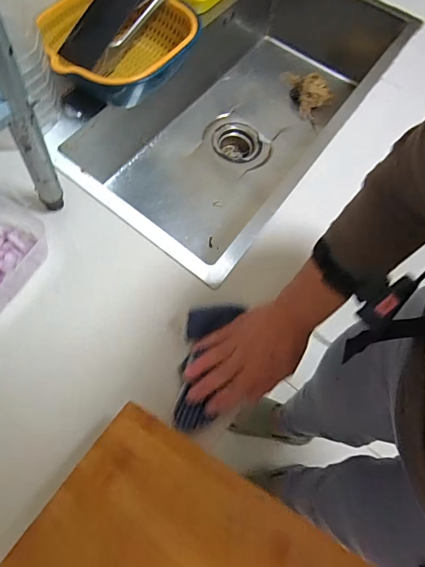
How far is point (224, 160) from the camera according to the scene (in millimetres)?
856

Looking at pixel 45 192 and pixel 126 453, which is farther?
pixel 45 192

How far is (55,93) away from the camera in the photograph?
0.570 meters

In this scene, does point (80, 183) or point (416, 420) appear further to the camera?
point (80, 183)

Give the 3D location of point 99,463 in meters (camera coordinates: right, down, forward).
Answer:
(-0.105, 0.153, 0.390)

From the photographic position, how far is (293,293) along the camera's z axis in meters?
0.485

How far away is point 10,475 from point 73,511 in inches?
5.85

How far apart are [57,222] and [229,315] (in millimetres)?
271

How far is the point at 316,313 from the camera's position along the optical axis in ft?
1.591

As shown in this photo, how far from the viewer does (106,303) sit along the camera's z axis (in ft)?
1.720

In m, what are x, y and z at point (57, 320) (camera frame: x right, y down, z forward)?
(-0.197, 0.039, 0.503)

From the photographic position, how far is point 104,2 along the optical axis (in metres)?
0.597

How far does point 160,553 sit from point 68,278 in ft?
1.021

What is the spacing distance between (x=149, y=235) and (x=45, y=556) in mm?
356

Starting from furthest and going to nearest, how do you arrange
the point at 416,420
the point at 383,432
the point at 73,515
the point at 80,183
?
the point at 383,432, the point at 80,183, the point at 416,420, the point at 73,515

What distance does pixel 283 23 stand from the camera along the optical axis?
98.4 centimetres

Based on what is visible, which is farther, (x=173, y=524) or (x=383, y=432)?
(x=383, y=432)

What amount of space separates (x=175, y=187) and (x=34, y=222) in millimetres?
350

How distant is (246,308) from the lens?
0.538 meters

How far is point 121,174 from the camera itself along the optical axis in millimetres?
797

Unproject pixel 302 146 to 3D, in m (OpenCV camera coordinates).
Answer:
(0.199, -0.320, 0.886)

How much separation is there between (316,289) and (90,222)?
1.031 ft

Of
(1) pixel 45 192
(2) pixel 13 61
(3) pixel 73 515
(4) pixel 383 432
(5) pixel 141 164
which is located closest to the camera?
(2) pixel 13 61
